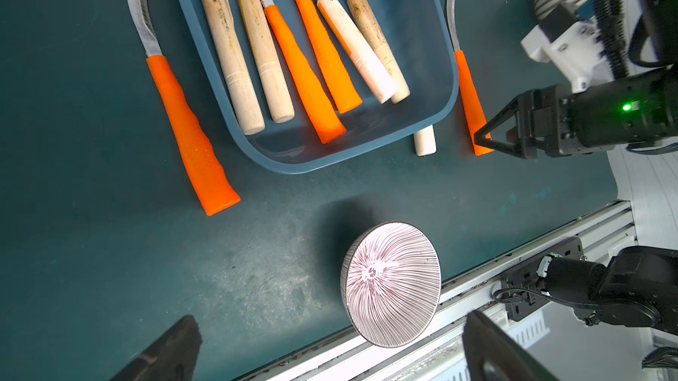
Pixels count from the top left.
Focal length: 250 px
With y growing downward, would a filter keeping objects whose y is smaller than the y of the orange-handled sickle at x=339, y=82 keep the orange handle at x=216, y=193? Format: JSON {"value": "no"}
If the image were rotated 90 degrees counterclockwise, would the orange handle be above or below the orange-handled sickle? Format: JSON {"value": "below"}
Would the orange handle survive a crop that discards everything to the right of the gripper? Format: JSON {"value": "yes"}
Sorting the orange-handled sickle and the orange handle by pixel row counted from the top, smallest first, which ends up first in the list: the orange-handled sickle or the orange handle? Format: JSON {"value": "the orange-handled sickle"}
